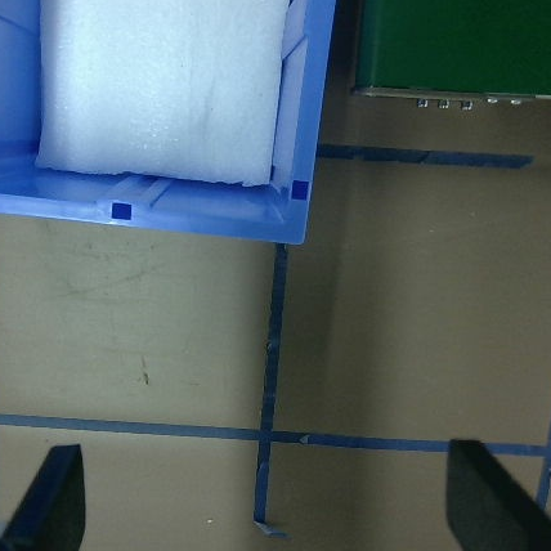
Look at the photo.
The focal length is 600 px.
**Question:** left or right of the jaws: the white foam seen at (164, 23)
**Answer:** Left.

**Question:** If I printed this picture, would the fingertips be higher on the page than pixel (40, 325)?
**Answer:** No.

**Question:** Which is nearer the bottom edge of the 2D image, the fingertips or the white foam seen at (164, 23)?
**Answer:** The fingertips.

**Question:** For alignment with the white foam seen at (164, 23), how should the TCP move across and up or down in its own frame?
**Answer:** Left 1.9 inches and up 7.0 inches.

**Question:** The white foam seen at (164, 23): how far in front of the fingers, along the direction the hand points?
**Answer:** 10.4 inches.

